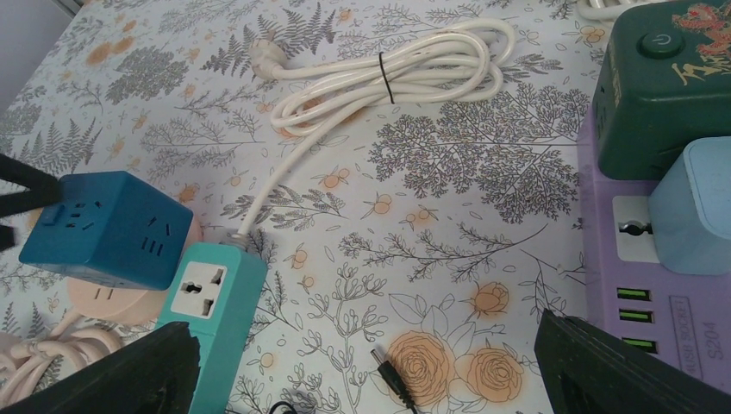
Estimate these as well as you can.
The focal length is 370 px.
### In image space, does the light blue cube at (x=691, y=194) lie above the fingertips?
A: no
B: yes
B

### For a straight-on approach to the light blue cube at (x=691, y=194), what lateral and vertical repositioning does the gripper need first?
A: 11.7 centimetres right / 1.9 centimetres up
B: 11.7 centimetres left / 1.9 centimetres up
A

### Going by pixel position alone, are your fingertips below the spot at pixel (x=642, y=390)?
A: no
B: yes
A

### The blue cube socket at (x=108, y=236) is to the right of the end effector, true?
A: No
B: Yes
A

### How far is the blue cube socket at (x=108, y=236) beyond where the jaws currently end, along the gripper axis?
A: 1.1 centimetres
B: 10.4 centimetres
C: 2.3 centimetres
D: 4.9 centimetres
B

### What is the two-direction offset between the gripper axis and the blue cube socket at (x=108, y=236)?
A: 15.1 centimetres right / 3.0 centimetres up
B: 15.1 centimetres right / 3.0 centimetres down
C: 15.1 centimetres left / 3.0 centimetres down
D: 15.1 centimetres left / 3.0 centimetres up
C

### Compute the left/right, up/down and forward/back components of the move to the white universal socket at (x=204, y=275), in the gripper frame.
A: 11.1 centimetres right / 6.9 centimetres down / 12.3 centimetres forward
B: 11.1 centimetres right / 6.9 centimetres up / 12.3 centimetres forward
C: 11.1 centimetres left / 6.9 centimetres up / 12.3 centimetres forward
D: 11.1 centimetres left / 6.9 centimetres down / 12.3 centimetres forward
D

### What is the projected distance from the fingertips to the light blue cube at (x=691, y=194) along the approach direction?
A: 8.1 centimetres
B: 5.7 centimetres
B

